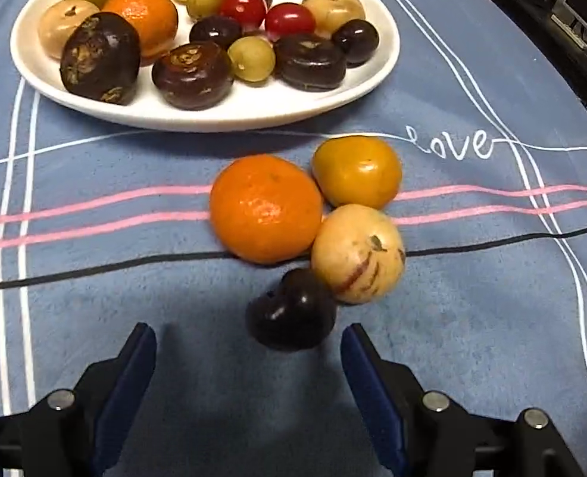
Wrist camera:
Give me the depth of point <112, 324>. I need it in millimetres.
About 129 mm.
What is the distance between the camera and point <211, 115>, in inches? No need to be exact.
It's about 5 in away.
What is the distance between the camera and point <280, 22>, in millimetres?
Looks like 198 mm.
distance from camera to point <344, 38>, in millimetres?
I'd say 196 mm.
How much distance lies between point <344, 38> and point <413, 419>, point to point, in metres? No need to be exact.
roughly 0.20 m
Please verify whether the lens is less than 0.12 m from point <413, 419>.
Yes.
